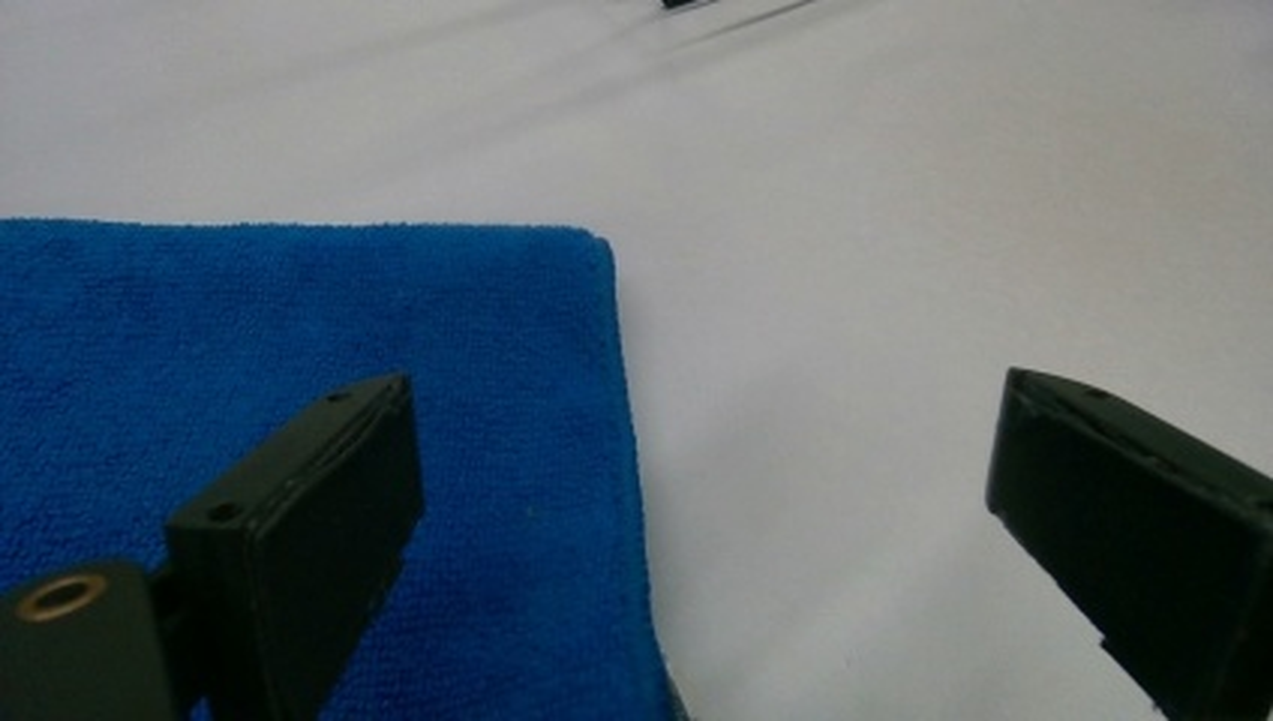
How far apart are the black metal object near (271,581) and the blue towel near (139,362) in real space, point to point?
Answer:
100 mm
